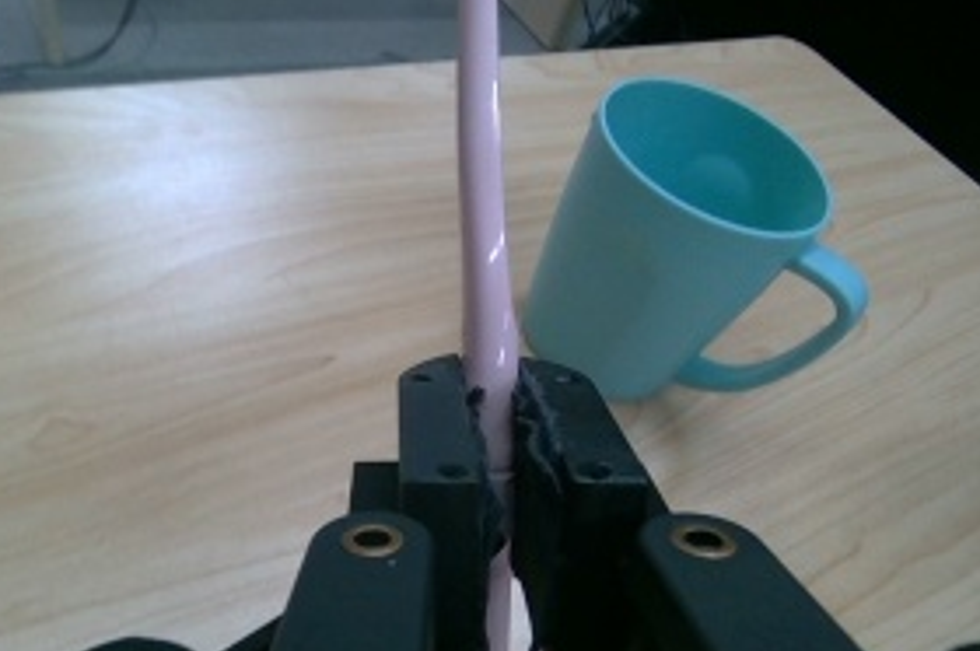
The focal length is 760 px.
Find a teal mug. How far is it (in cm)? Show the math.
Pixel: (638, 271)
Endpoints: (562, 204), (854, 321)
Size in pixels = sqrt((854 - 562)**2 + (321 - 204)**2) = 315 px
Real size ~ 10.8 cm
Distance from the camera = focal length * real size / size in pixels = 760 * 10.8 / 315 = 26.1 cm
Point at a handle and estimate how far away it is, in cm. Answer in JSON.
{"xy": [824, 264], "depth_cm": 25.5}
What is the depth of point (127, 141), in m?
0.347
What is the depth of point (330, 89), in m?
0.411
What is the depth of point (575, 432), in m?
0.088
